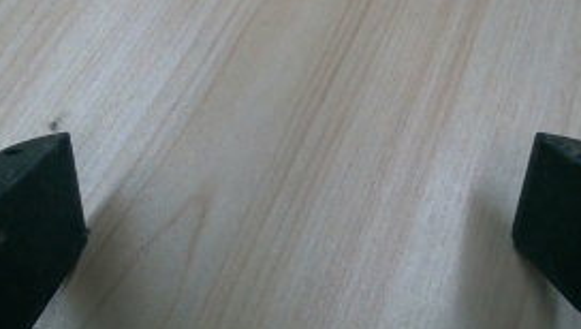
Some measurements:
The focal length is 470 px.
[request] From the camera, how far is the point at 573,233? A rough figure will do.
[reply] The point at 573,233 sits about 3 in away.
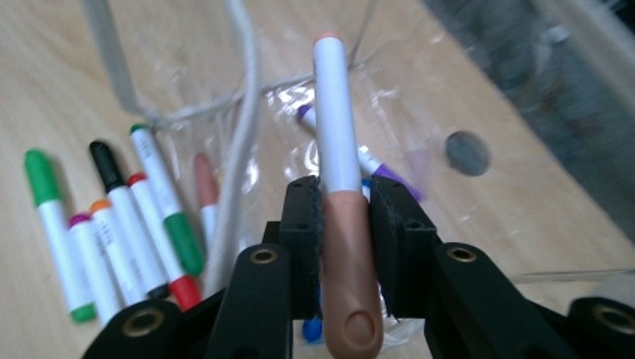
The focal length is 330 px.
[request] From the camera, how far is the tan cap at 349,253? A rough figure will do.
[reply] The tan cap at 349,253 sits about 3 in away.
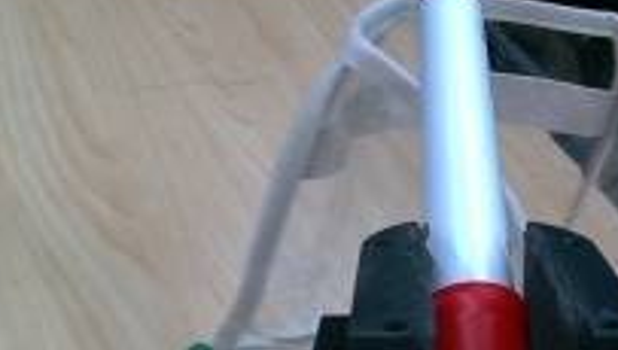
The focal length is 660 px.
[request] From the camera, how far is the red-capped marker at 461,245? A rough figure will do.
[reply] The red-capped marker at 461,245 sits about 4 in away.
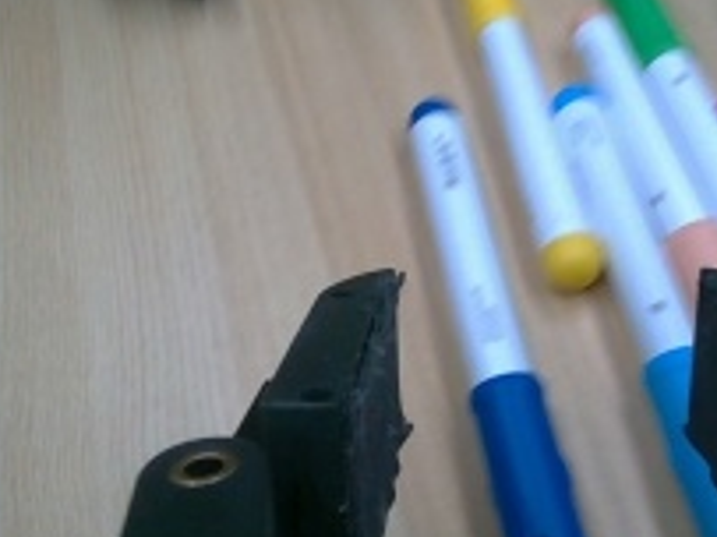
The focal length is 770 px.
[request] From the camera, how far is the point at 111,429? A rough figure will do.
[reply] The point at 111,429 sits about 7 in away.
